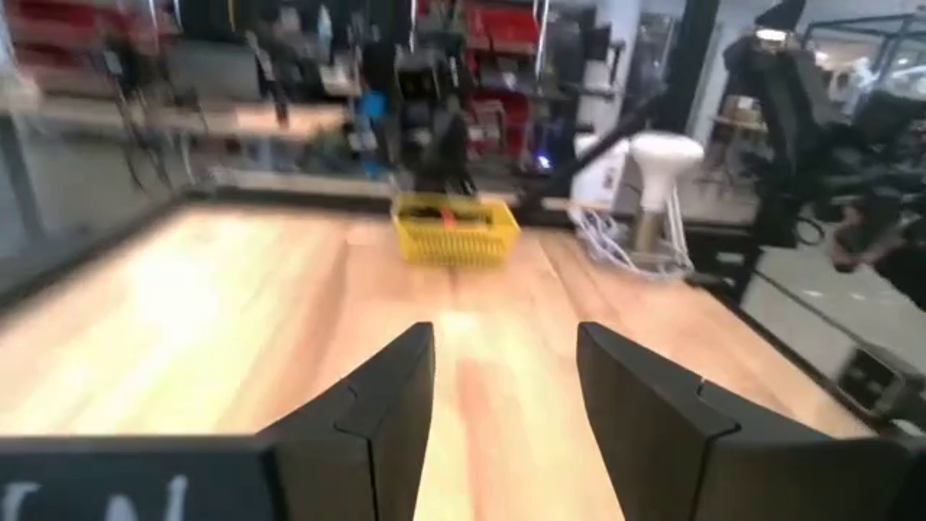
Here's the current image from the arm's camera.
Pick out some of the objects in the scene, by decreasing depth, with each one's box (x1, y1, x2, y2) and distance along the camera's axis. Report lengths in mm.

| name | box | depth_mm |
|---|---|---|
| white cable | [667, 188, 689, 258] | 693 |
| white cable | [576, 208, 694, 281] | 663 |
| white funnel-shaped device | [629, 132, 705, 253] | 597 |
| yellow plastic basket | [392, 194, 519, 266] | 574 |

